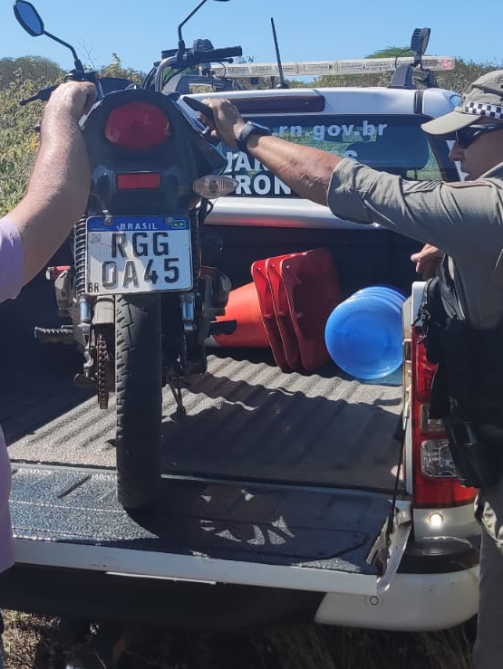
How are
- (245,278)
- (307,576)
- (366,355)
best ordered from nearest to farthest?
(307,576) → (366,355) → (245,278)

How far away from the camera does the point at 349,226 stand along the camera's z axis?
4.62 meters

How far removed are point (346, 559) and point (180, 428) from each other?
130 cm

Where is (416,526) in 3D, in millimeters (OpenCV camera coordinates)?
(435, 501, 2636)

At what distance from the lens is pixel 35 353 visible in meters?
4.38

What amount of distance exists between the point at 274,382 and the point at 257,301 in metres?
0.42

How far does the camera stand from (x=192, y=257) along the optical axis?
3.34 metres

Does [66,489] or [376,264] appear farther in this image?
[376,264]

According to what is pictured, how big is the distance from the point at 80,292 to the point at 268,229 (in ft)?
4.91

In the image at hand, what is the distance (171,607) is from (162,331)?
1120mm

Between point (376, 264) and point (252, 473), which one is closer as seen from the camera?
point (252, 473)

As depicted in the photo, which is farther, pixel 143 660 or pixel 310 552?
pixel 143 660

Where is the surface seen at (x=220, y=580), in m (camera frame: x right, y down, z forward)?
(-0.08, 0.61, 2.48)

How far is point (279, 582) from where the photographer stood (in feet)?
8.05

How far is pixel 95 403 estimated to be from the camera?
405 centimetres

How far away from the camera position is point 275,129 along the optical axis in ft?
15.2

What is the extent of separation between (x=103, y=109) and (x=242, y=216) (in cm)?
153

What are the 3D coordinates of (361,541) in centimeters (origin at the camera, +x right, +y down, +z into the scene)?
(29, 55, 267)

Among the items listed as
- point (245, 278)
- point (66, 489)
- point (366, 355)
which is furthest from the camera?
point (245, 278)

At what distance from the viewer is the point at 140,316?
2962 millimetres

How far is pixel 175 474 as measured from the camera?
127 inches

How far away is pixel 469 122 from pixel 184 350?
1.50 m

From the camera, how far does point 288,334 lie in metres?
4.50
